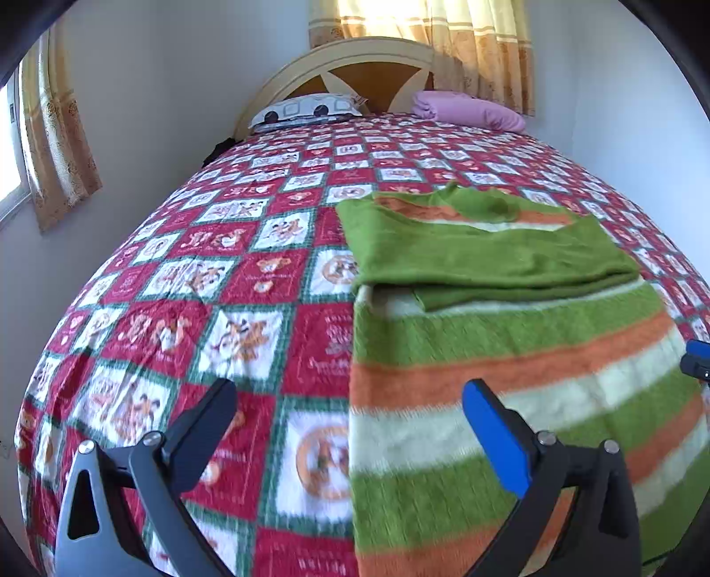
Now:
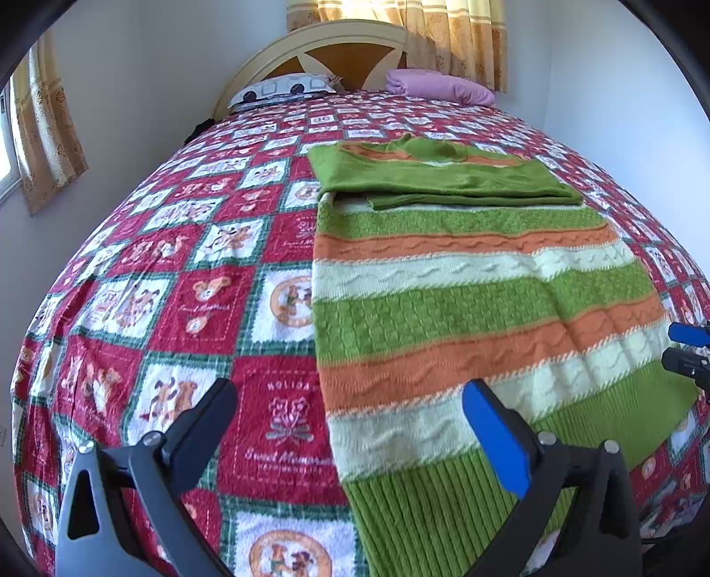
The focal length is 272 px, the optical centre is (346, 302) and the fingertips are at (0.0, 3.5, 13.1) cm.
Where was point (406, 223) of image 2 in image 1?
[466, 338]
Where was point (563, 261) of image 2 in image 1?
[628, 381]
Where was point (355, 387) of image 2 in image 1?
out of view
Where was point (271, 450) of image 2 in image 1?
out of view
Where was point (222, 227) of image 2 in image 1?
[232, 316]
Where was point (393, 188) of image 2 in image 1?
[448, 280]
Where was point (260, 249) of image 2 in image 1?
[279, 368]
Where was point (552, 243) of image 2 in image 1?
[619, 354]
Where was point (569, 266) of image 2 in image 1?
[634, 389]
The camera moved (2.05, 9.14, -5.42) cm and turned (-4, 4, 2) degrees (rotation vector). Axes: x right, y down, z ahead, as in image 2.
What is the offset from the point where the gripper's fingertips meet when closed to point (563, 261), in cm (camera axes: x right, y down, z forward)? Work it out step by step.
In image 1: (628, 381)
Lens distortion: too large to triangulate
Depth ≈ 20.0 cm
Right of the camera ≈ 21.1 cm
Down from the camera ≈ -4.0 cm
From the fingertips = (right, down, depth) - fingertips = (21.1, -4.0, 20.0) - (0.0, 3.5, 13.1) = (21.1, -7.5, 6.9) cm
Between the fingers? no
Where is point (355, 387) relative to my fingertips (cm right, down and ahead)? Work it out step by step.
In image 1: out of view, so can't triangulate
Depth ≈ 15.2 cm
Right of the camera ≈ 0.5 cm
Down from the camera ≈ 4.9 cm
From the fingertips = (right, down, depth) - fingertips = (0.5, 4.9, 15.2) - (0.0, 3.5, 13.1) = (0.5, 1.4, 2.1) cm
Between the fingers? no
